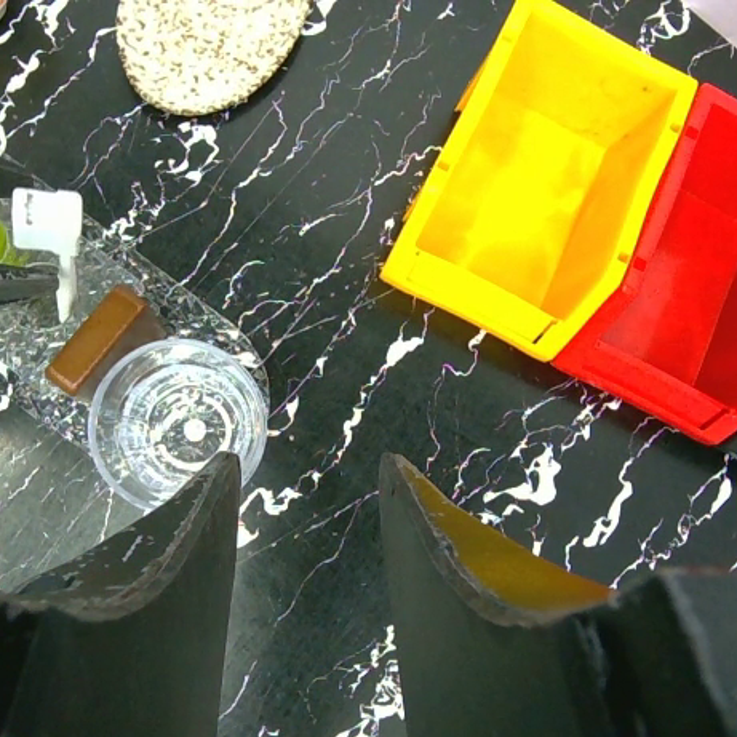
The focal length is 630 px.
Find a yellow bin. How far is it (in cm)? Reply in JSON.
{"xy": [525, 219], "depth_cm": 42.8}
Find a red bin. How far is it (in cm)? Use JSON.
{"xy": [705, 334], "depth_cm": 43.2}
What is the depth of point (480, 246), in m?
0.42
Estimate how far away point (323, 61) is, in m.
0.42
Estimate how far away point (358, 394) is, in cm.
40.3
